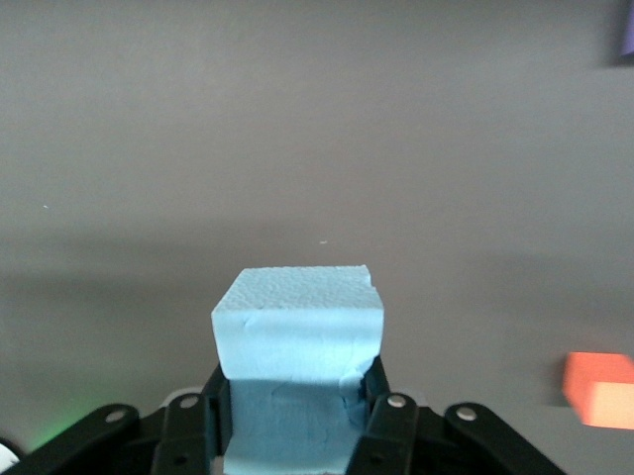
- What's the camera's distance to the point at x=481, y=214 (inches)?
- 18.2 inches
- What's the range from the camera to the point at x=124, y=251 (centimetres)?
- 56.3 centimetres
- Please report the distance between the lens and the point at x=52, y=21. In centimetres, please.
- 48.5 centimetres
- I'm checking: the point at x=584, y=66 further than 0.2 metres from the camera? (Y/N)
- Y
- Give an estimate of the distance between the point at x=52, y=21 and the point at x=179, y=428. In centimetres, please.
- 59.0 centimetres
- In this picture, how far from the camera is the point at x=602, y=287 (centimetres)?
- 46.3 centimetres
